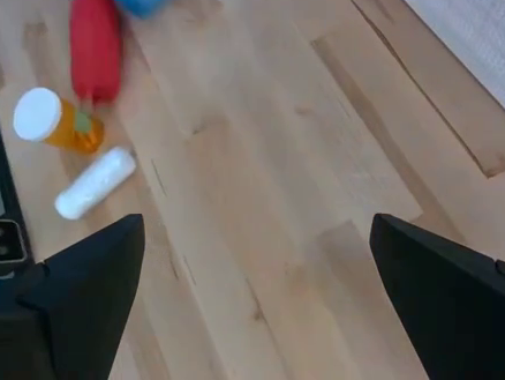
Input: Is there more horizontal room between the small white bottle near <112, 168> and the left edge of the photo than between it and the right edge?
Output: no
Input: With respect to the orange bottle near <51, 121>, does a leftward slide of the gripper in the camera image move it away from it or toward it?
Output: toward it
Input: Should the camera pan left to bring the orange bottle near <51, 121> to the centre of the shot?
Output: yes
